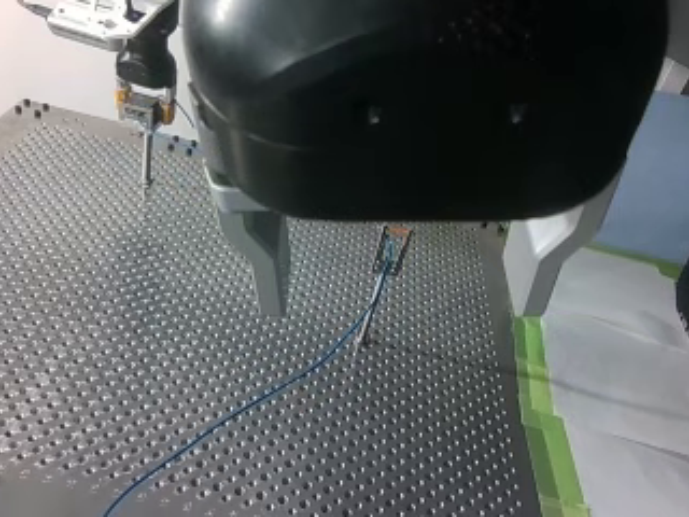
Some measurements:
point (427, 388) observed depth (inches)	29.4
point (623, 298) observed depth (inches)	40.4
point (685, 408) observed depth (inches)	33.3
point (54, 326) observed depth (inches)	27.4
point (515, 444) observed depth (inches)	27.8
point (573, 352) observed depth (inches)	34.5
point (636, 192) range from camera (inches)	50.0
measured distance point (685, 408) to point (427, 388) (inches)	14.4
